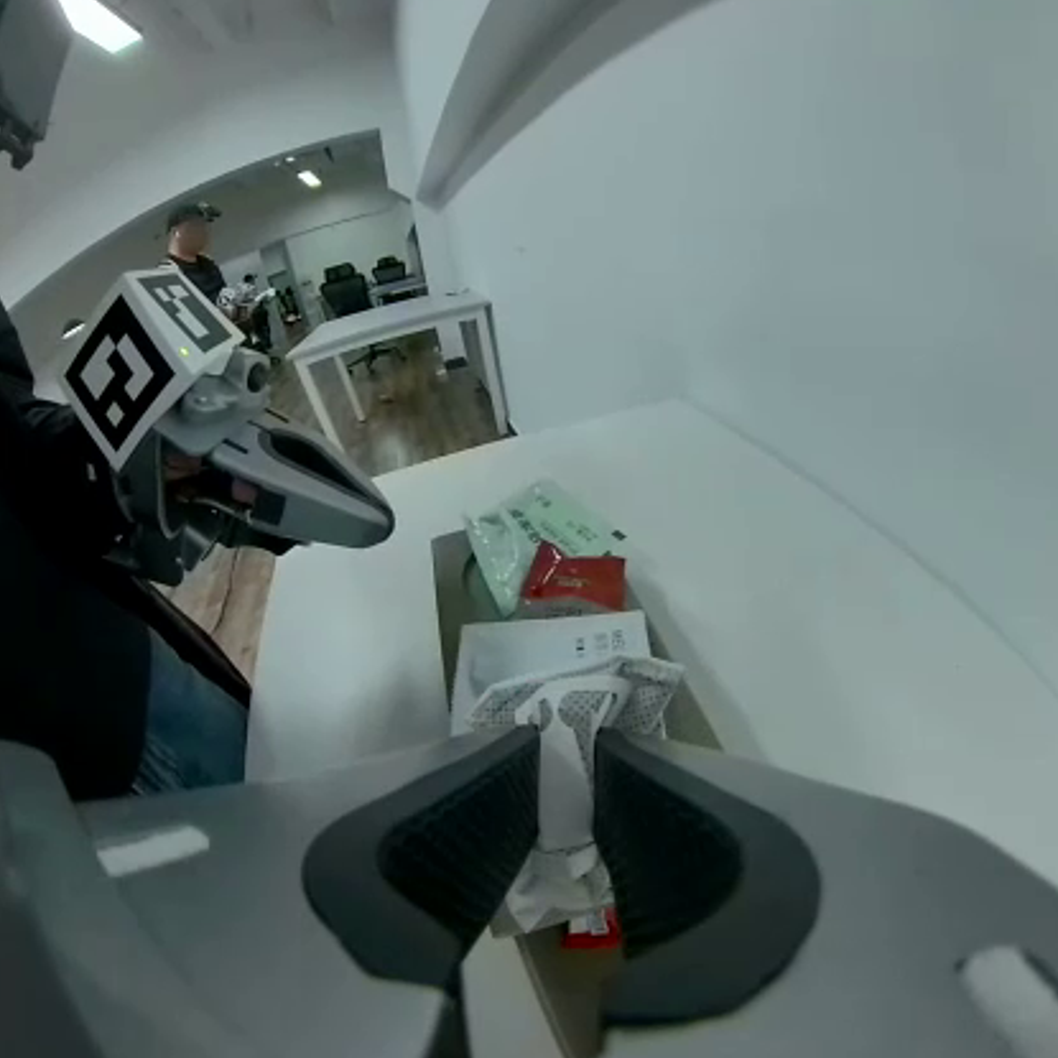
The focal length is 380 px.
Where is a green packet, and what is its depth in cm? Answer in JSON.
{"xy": [544, 511], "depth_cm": 27.8}
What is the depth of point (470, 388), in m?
2.70
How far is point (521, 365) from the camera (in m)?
1.48
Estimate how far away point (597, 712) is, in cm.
10.8
